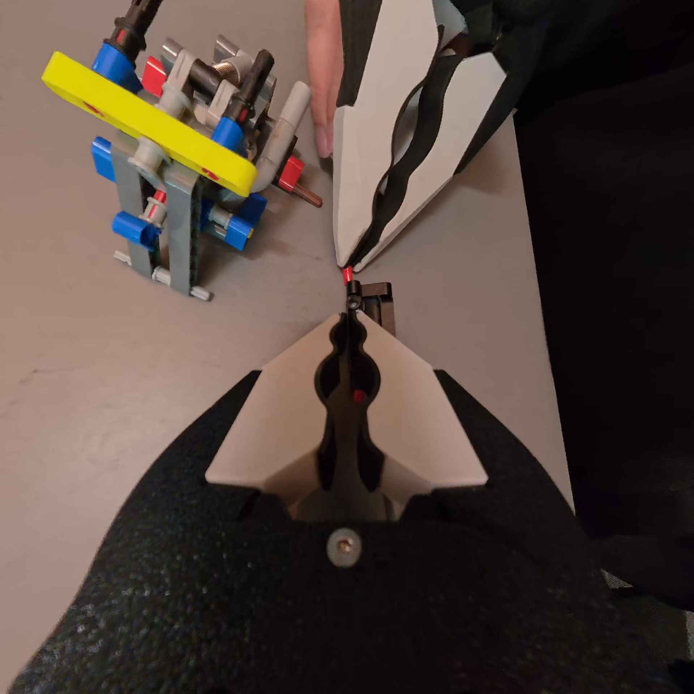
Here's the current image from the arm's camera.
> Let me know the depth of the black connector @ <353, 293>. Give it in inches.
roughly 6.0 in
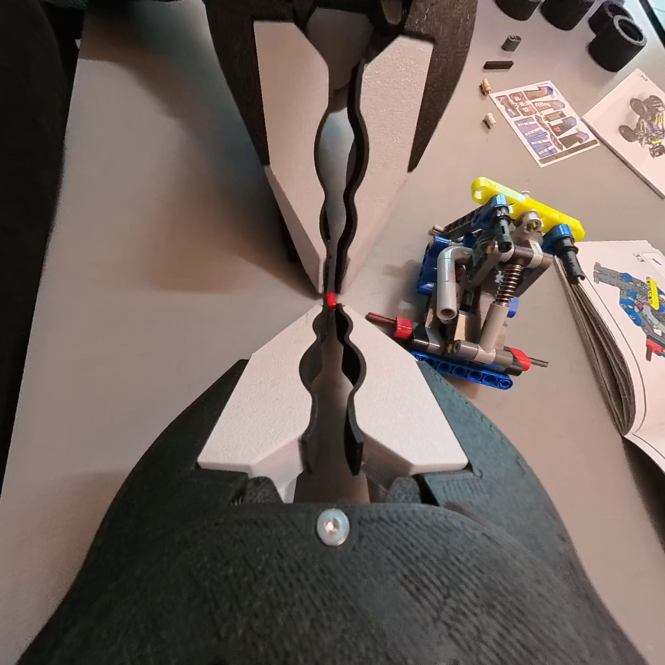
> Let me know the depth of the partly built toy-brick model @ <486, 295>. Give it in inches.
roughly 5.3 in
